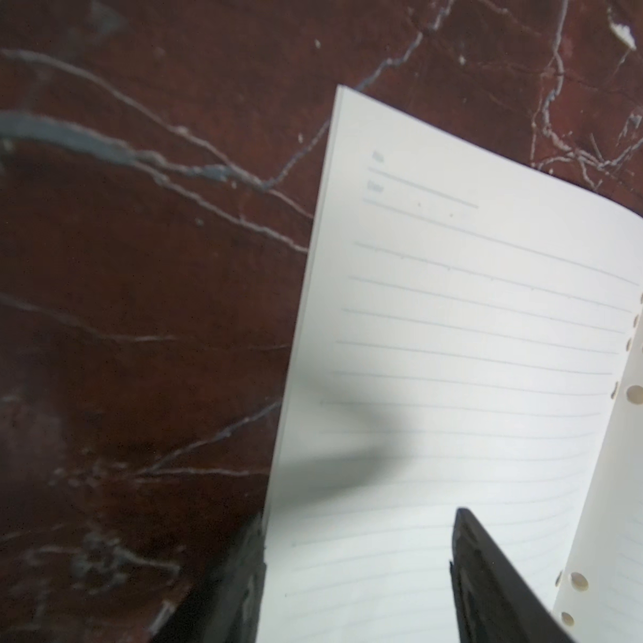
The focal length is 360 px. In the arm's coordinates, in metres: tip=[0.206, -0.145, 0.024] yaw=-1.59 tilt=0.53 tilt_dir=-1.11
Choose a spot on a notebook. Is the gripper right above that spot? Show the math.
Notebook: at (553, 369)
Spot straight below the gripper: (339, 494)
Offset right in the picture ≈ 0.087 m
Offset up in the picture ≈ 0.023 m
Picture right, in the arm's axes = (cos(yaw), sin(yaw)) = (cos(-1.59), sin(-1.59)) = (-0.019, -1.000)
Picture up, in the arm's axes = (-sin(yaw), cos(yaw)) = (1.000, -0.019)
Move = offset right × picture right + offset up × picture up = 0.087 × (-0.019, -1.000) + 0.023 × (1.000, -0.019) = (0.021, -0.087) m
Target = tip + move = (0.206, -0.145) + (0.021, -0.087) = (0.227, -0.232) m
Length of the move = √(0.021² + (-0.087)²) = 0.089 m
Lined up (within 0.02 m)? 0.089 ≥ 0.02, so no
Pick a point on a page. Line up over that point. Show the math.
Page: at (478, 271)
Spot straight below the gripper: (339, 494)
Offset right in the picture ≈ 0.047 m
Offset up in the picture ≈ 0.059 m
Picture right, in the arm's axes = (cos(yaw), sin(yaw)) = (cos(-1.59), sin(-1.59)) = (-0.019, -1.000)
Picture up, in the arm's axes = (-sin(yaw), cos(yaw)) = (1.000, -0.019)
Move = offset right × picture right + offset up × picture up = 0.047 × (-0.019, -1.000) + 0.059 × (1.000, -0.019) = (0.058, -0.048) m
Target = tip + move = (0.206, -0.145) + (0.058, -0.048) = (0.264, -0.193) m
Length of the move = √(0.058² + (-0.048)²) = 0.075 m
Already lined up (within 0.02 m)? 0.075 ≥ 0.02, so no
